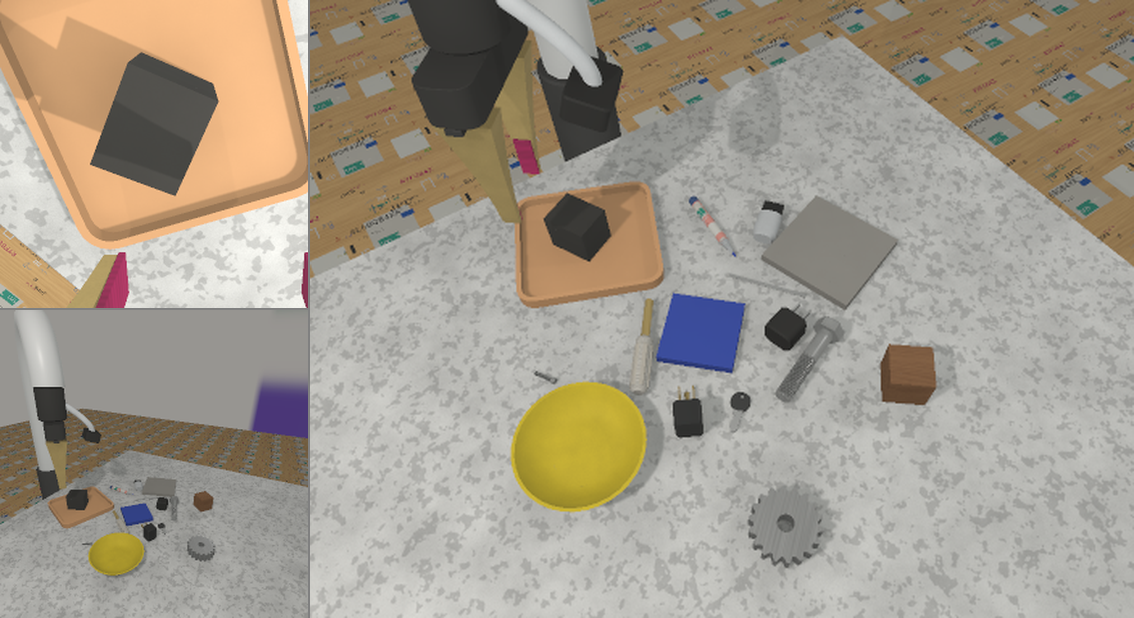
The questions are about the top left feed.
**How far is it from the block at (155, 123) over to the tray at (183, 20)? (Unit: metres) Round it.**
0.06 m

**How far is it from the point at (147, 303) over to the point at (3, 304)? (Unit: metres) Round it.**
1.33 m

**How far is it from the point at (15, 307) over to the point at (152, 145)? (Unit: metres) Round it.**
1.43 m

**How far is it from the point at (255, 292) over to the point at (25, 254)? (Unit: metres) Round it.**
1.21 m

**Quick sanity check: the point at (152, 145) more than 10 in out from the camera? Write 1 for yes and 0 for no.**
0

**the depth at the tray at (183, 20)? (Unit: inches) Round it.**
7 in

